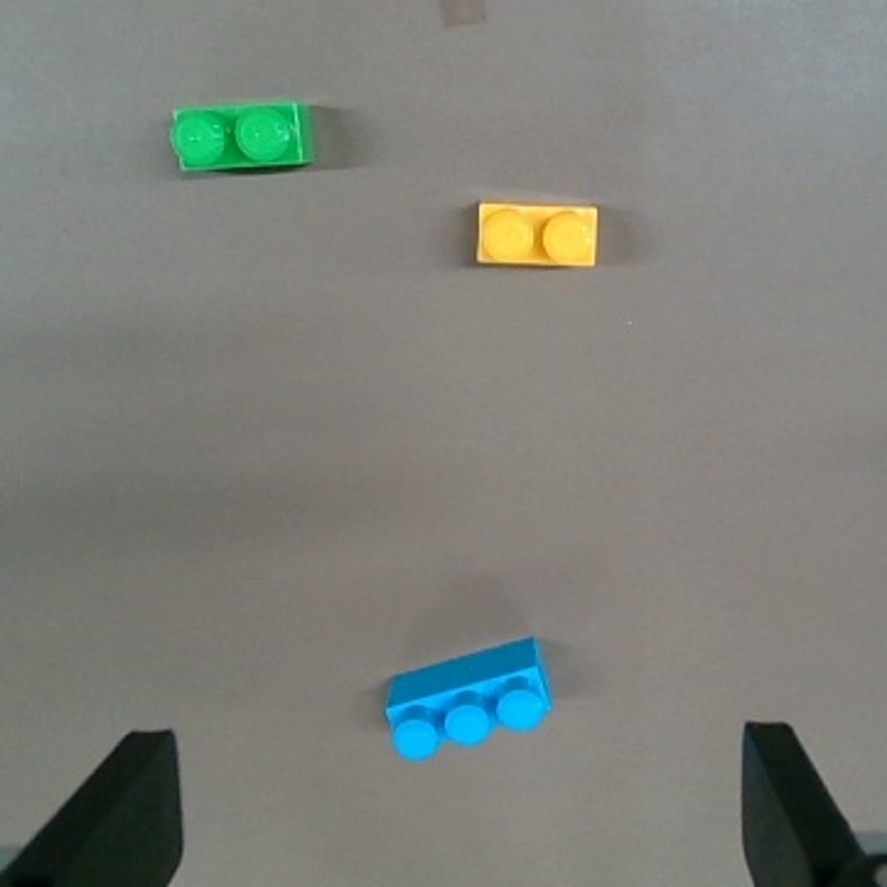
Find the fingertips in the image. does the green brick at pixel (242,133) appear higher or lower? In the image, the green brick at pixel (242,133) appears higher than the fingertips.
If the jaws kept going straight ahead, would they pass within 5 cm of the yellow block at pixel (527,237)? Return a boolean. false
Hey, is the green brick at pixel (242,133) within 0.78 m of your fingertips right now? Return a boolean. true
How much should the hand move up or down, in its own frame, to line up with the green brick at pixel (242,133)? The up/down move of the end effector in its own frame that lines it up with the green brick at pixel (242,133) is 15.9 cm up.
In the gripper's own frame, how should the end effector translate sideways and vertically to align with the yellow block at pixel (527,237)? Go 1.0 cm to the right and 10.9 cm up.
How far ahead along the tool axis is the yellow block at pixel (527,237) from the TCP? 33.9 cm along the approach axis.
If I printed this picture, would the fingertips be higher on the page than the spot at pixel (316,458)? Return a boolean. False.
